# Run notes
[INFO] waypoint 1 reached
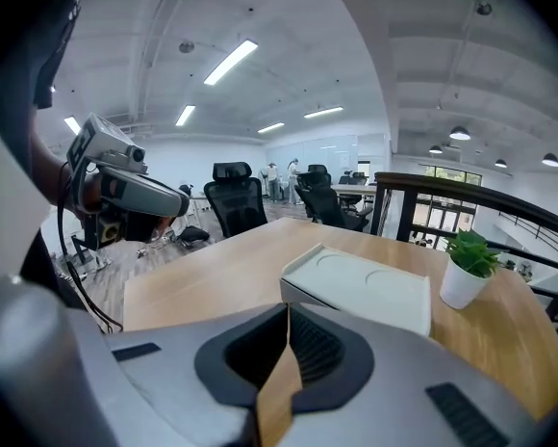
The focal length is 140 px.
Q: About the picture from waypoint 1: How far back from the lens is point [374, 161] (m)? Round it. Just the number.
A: 4.0
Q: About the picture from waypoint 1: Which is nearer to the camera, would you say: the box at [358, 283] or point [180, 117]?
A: box at [358, 283]
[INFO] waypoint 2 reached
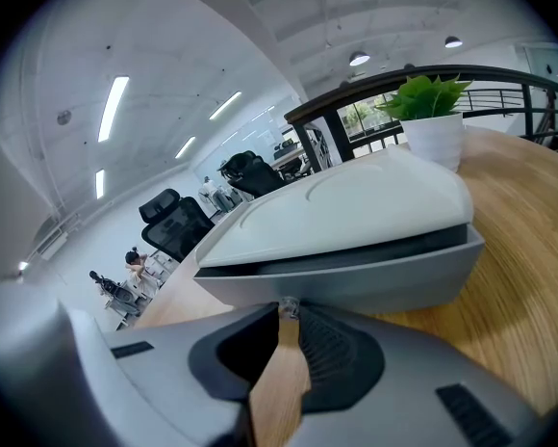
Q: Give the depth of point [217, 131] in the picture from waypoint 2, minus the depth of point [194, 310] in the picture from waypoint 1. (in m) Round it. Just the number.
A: 4.3
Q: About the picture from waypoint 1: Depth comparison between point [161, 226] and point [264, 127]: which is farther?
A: point [264, 127]
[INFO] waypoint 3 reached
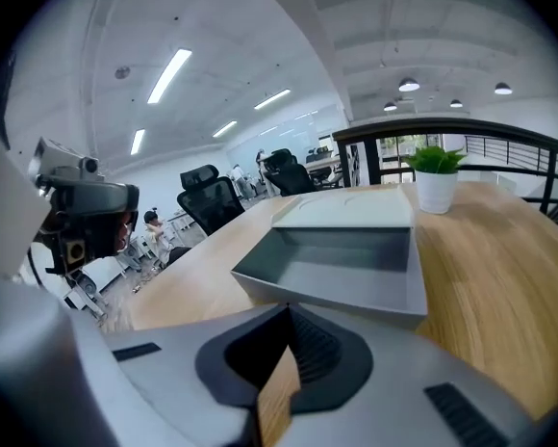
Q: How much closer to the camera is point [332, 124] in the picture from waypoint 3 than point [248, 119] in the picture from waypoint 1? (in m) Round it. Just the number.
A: 0.9
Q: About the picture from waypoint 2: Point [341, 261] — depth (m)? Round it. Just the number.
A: 0.1
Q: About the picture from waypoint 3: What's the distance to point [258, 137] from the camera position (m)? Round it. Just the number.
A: 5.2
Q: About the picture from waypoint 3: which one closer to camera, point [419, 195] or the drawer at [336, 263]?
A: drawer at [336, 263]
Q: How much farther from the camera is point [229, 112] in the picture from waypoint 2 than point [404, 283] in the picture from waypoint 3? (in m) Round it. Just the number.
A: 4.0
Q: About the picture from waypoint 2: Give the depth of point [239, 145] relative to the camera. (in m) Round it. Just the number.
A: 4.8
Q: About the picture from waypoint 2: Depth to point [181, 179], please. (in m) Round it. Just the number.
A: 5.3
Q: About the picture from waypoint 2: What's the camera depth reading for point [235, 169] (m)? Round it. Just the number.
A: 1.1
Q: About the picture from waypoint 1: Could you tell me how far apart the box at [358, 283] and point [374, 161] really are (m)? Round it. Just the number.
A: 5.3
